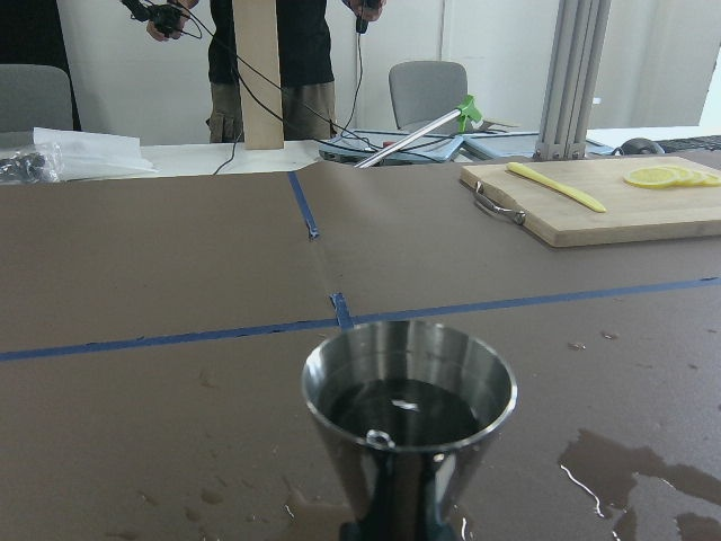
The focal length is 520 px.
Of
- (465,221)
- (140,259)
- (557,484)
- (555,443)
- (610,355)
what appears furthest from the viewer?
(465,221)

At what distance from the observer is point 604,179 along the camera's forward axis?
62.8 cm

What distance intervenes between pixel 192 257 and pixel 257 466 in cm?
25.7

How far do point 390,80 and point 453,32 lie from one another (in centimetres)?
58.7

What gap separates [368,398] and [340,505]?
0.102 meters

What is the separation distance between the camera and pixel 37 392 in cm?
29.5

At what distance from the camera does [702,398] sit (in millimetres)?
293

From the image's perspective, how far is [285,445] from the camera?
26.0cm

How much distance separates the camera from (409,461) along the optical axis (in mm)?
127

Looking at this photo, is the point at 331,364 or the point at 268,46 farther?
the point at 268,46

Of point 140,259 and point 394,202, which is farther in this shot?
point 394,202

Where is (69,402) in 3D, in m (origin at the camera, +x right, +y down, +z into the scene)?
(-0.160, 0.071, 0.287)

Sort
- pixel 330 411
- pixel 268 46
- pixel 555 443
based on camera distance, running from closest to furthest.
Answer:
pixel 330 411
pixel 555 443
pixel 268 46

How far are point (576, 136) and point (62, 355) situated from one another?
697 mm

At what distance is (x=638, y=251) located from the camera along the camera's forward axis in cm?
47.6

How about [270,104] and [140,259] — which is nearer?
[140,259]

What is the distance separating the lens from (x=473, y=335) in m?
0.351

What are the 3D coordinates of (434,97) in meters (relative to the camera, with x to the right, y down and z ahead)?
(0.322, -0.776, 2.310)

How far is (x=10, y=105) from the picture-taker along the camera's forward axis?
198.4cm

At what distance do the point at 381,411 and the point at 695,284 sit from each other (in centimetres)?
37.6

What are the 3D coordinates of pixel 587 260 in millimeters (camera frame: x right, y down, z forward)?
(198, -11, 457)

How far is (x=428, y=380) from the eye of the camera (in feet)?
0.505

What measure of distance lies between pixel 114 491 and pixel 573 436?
0.222 metres
